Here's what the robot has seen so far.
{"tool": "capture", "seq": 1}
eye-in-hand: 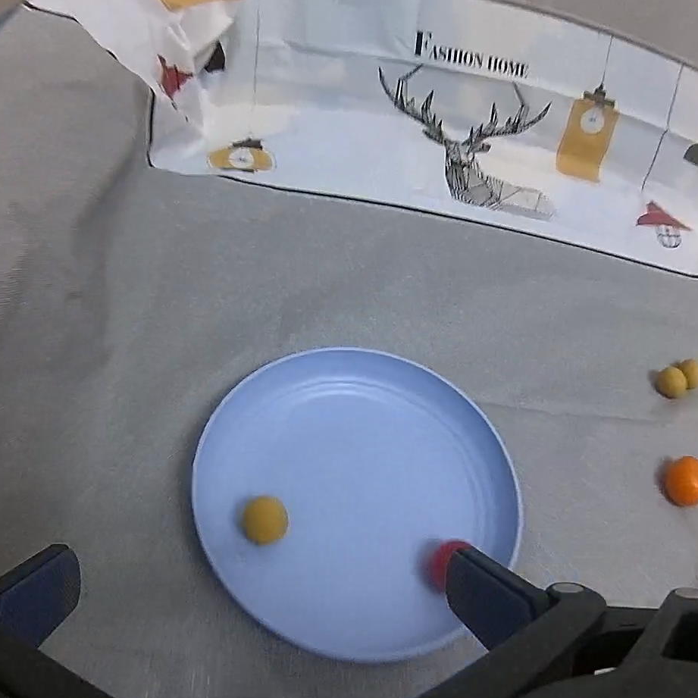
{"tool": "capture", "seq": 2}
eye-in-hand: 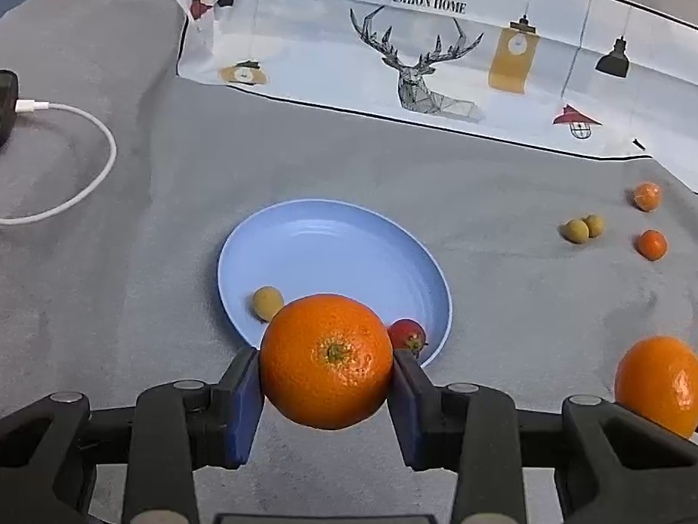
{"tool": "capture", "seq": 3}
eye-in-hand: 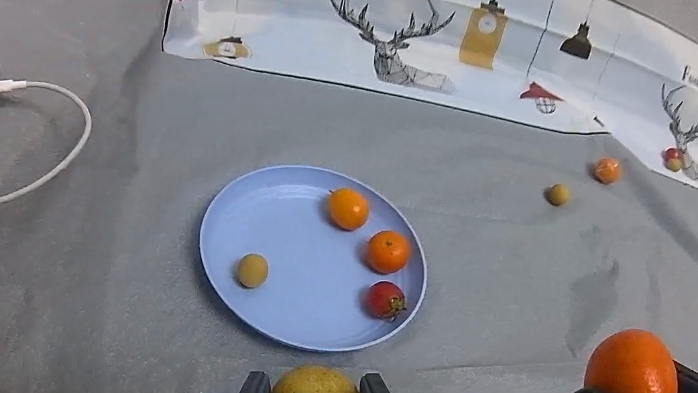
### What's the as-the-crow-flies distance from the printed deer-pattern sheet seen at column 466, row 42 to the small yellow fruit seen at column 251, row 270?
543 mm

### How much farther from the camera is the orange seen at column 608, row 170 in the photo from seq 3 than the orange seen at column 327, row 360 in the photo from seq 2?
476 mm

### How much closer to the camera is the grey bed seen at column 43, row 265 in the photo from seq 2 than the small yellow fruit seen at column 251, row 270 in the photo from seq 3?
70 mm

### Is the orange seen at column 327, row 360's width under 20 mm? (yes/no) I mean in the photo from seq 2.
no

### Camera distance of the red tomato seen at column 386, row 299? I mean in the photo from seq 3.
402 mm

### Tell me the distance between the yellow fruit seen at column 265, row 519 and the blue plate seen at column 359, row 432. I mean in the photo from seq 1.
91 mm

